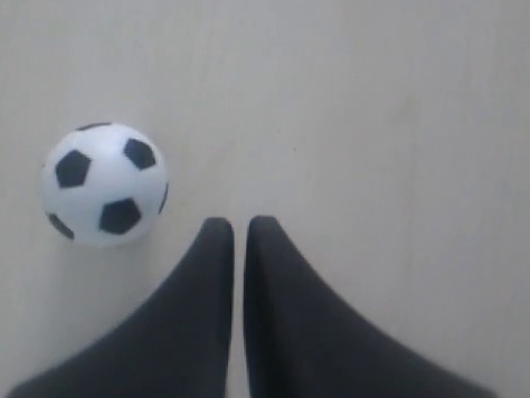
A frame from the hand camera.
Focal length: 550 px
**If you want to line up with the ball at (x=103, y=178), is it a left or a right move?**
Left.

**To line the tool tip up with the ball at (x=103, y=178), do you move up or down in the image?**
Up.

**remaining gripper advance to the ball at (x=103, y=178)?**
2.6 cm.

